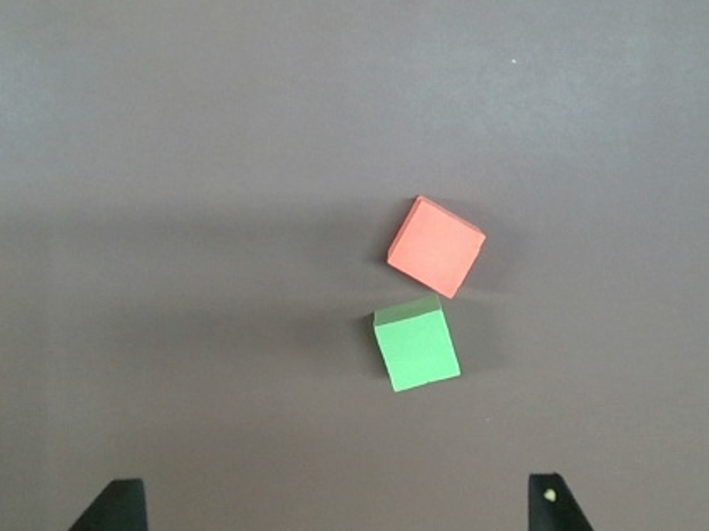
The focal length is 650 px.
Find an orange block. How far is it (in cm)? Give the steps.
Location: (435, 246)
Opposite edges: (402, 228), (470, 267)
Span in pixels = sqrt((470 - 402)**2 + (267 - 228)**2) = 78 px
Physical span ~ 6.4 cm
Distance = focal length * physical span / span in pixels = 650 * 6.4 / 78 = 53.3 cm
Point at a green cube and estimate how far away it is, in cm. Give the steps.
Location: (414, 336)
Opposite edges: (404, 304), (426, 382)
Span in pixels = sqrt((426 - 404)**2 + (382 - 304)**2) = 81 px
Physical span ~ 6.9 cm
Distance = focal length * physical span / span in pixels = 650 * 6.9 / 81 = 55.4 cm
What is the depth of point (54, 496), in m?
0.64
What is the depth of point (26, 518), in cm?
64.9
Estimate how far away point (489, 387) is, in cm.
60.6
